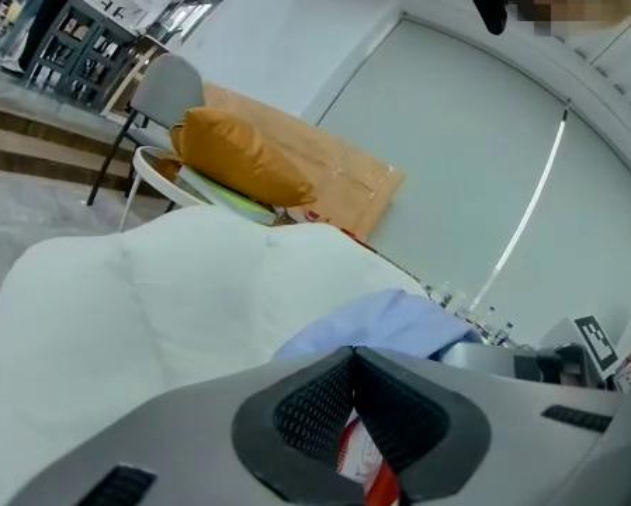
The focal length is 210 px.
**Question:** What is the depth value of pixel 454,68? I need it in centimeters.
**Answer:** 120.5 cm

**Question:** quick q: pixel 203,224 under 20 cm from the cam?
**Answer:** nope

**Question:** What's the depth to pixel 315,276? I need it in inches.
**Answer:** 17.0 in

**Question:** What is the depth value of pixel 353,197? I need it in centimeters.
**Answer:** 130.9 cm

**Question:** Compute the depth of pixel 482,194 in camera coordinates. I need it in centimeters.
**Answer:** 123.0 cm

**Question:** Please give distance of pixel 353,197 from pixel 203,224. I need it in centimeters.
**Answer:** 109.7 cm

